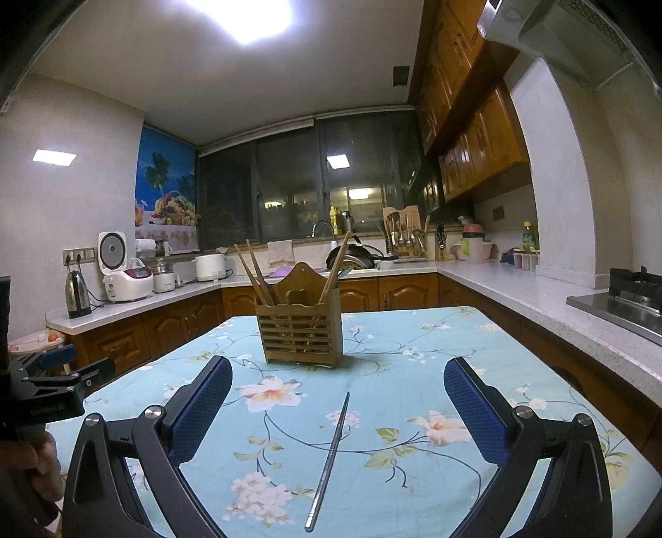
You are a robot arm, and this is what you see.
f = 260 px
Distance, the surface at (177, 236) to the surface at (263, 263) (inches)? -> 35.2 in
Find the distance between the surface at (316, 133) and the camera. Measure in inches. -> 81.2 in
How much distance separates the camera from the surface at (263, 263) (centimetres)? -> 213.7 cm
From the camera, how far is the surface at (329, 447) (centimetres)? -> 23.0 cm
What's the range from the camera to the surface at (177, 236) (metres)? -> 2.006 m
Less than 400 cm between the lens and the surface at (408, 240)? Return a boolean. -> true
